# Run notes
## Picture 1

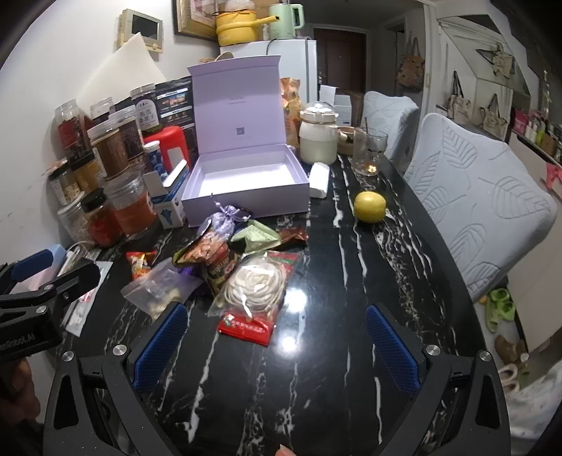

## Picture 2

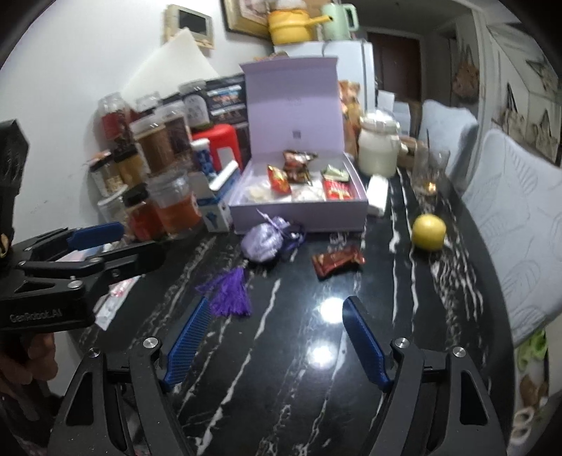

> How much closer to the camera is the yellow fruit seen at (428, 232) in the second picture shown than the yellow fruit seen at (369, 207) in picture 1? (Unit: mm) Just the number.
68
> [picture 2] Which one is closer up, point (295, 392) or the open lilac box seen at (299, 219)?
point (295, 392)
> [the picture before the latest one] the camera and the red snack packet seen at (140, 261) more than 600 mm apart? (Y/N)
N
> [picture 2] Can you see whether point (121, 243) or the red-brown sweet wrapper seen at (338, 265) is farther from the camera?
point (121, 243)
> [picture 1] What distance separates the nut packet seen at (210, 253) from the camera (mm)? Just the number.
241
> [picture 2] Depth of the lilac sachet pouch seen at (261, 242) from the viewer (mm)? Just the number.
298
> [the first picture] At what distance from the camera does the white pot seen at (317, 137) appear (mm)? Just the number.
460
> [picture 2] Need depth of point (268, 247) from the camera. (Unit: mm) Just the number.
294
